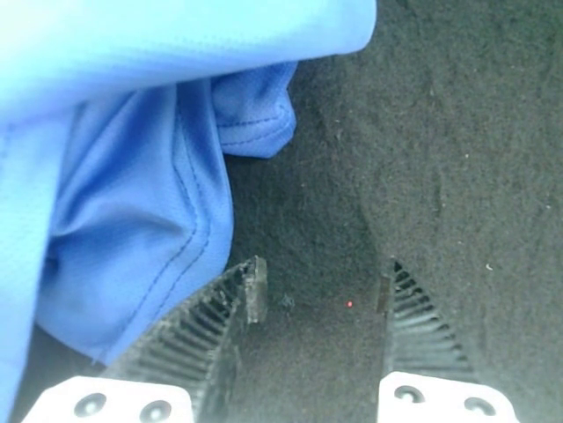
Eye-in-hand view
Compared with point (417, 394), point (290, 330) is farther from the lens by 6.6cm.
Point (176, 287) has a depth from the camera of 13.5cm.
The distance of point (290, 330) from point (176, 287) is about 4.4cm.
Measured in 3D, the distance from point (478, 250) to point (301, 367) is 7.7cm.
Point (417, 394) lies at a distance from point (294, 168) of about 9.3cm.
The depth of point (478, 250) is 14.5cm.
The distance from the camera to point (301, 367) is 14.3cm.
